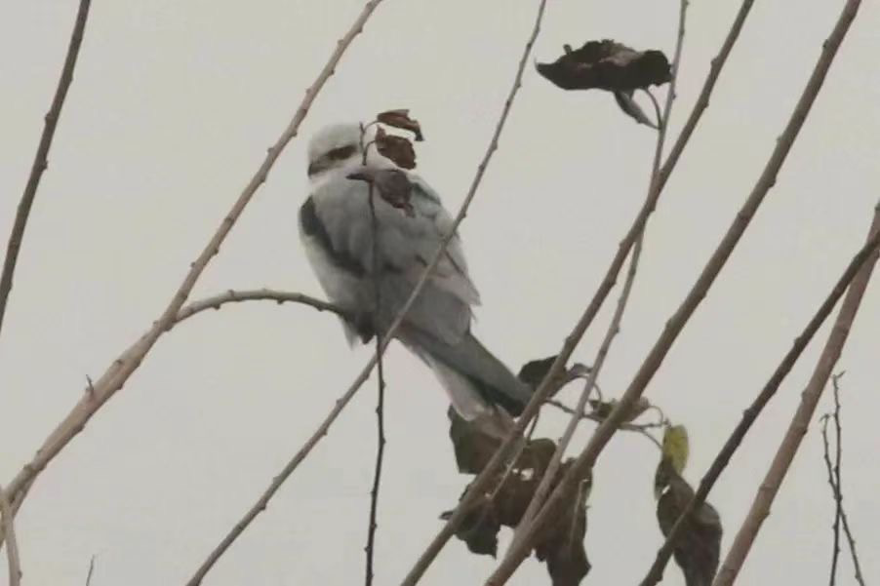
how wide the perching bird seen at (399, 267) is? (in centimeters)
13.5 centimeters.
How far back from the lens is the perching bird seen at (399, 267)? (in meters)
2.157 meters.
